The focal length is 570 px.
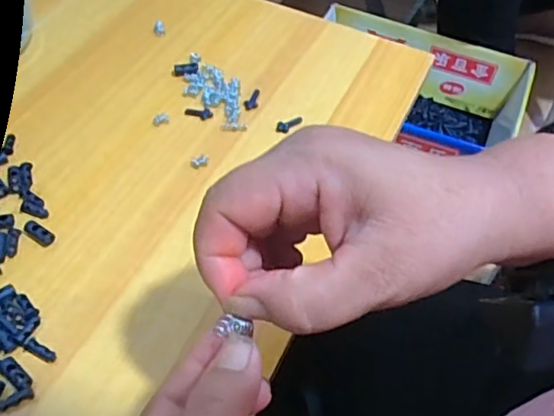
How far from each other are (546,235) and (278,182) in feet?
0.339

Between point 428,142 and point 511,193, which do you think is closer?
point 511,193

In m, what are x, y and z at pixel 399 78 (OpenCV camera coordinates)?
(0.097, -0.102, 0.450)

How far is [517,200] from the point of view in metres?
0.208

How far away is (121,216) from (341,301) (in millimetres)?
199

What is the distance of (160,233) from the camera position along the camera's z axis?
343 mm

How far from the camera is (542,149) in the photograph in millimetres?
222

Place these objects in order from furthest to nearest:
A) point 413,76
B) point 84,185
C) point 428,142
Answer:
point 428,142, point 413,76, point 84,185

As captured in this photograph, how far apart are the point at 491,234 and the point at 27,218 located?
0.862 feet

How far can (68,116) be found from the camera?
40.0cm

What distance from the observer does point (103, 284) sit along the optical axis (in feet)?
1.046

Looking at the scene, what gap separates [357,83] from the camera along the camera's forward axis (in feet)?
1.456

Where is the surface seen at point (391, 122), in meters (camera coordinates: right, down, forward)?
(0.085, -0.063, 0.422)

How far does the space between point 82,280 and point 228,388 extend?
166 mm

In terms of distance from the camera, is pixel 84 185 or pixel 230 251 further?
pixel 84 185

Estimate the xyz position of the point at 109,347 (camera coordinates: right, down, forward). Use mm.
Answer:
(-87, 72, 296)

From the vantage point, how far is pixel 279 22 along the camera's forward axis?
47.7 cm

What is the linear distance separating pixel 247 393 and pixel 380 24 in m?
0.961

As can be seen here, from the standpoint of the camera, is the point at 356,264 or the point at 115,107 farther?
the point at 115,107

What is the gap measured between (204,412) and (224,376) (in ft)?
0.045

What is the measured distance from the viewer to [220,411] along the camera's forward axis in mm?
179

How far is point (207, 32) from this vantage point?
46.0cm

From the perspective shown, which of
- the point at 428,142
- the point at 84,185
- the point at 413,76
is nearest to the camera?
the point at 84,185
